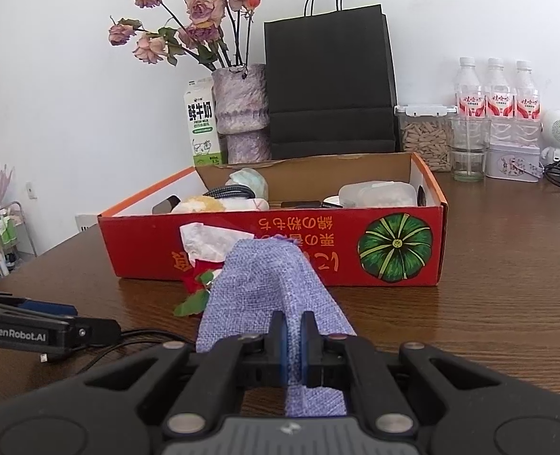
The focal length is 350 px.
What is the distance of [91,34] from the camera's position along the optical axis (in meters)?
0.961

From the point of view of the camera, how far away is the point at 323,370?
89mm

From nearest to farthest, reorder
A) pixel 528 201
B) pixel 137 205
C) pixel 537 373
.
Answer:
1. pixel 537 373
2. pixel 137 205
3. pixel 528 201

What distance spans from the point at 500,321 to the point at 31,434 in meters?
0.269

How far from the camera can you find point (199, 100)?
30.83 inches

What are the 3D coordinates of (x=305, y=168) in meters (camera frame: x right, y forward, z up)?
(0.035, 0.492, 0.083)

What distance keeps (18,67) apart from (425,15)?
5.471 feet

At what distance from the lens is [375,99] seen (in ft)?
2.006

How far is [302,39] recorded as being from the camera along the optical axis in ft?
2.078

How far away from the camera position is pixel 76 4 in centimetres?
94.1

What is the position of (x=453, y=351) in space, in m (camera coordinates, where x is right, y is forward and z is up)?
(0.111, 0.199, -0.080)

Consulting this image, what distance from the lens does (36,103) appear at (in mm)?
1197

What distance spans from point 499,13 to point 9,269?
2.306 metres

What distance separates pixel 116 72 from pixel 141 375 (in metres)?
1.152

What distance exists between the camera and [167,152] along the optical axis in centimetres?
99.4

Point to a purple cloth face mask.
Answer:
(263,292)

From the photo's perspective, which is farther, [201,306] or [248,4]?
[248,4]

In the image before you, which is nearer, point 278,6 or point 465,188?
point 465,188
